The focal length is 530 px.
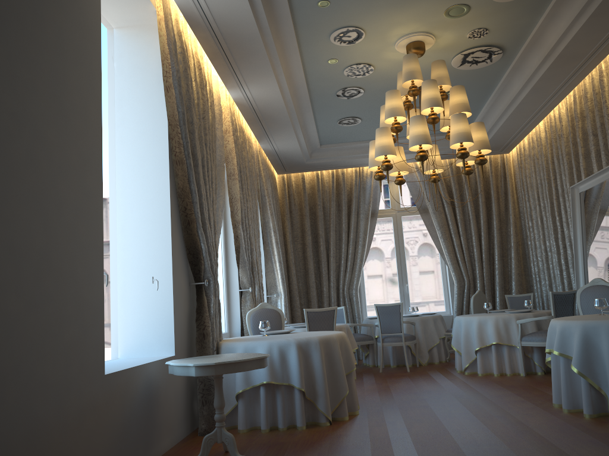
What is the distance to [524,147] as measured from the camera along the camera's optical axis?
10.5m

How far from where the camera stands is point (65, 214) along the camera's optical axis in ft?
10.3

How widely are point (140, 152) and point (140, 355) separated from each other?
194cm

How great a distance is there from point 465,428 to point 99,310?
314 centimetres

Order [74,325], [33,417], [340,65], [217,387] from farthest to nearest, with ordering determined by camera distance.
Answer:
[340,65], [217,387], [74,325], [33,417]

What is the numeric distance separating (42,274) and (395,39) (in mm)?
5150

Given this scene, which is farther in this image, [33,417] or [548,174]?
[548,174]

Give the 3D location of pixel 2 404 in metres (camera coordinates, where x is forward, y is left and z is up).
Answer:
(2.46, 1.41, -0.83)

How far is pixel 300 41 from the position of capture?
6.42 metres

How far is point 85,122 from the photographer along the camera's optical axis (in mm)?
3500

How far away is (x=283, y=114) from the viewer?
8.04m

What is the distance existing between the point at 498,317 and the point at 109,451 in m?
5.67

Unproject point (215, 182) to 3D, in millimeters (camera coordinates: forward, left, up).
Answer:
(6283, 1059, 542)

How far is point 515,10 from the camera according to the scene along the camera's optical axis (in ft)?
19.8

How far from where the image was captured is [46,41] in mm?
3102

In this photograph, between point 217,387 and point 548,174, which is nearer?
point 217,387

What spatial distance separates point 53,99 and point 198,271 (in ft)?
8.64

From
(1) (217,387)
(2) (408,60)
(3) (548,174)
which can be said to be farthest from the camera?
(3) (548,174)

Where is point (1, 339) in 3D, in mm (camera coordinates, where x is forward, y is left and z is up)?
(2494, 1433, -527)

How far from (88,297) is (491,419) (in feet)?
11.9

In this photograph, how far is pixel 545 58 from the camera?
6.88 meters

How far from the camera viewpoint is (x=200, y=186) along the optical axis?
213 inches

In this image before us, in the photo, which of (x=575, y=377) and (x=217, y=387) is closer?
(x=217, y=387)
